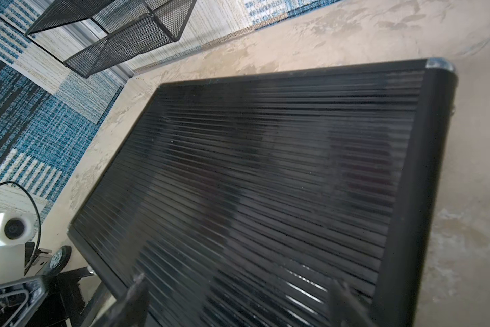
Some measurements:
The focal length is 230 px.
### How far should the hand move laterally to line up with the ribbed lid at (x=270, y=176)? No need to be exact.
right: 2 cm

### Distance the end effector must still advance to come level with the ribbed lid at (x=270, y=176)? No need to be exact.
8 cm

